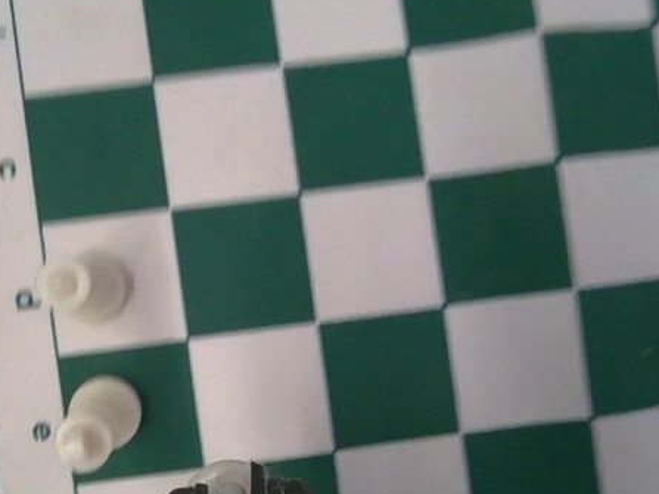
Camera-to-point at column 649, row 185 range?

That's 20.3 centimeters.

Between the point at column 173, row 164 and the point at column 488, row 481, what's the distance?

About 12.8 centimeters, straight-line.

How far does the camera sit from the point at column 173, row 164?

The camera is 17.7 centimeters from the point at column 173, row 164.

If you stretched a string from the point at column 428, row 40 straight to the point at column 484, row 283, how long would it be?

Around 7.2 centimeters.

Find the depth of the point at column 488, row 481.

Maybe 18.7 centimeters.

